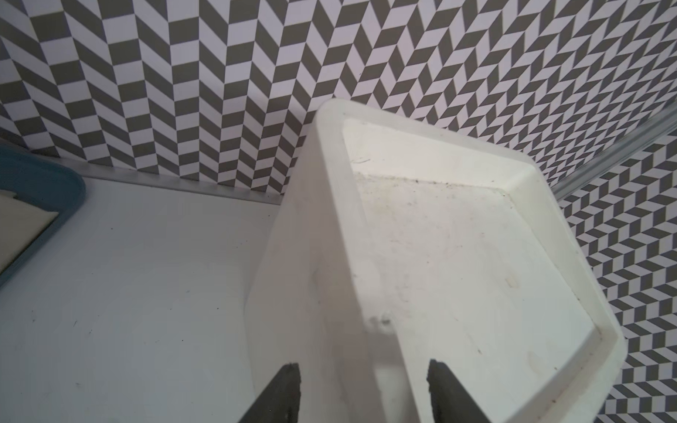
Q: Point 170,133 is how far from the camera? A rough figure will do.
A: 0.34 m
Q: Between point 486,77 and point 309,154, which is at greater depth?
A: Point 486,77
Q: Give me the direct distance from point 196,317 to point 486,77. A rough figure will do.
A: 0.50 m
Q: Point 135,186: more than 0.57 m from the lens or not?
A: No
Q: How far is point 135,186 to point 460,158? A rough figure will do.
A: 0.42 m
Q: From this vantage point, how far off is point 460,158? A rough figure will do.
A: 0.20 m
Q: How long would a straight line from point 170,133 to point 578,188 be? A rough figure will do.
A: 0.89 m
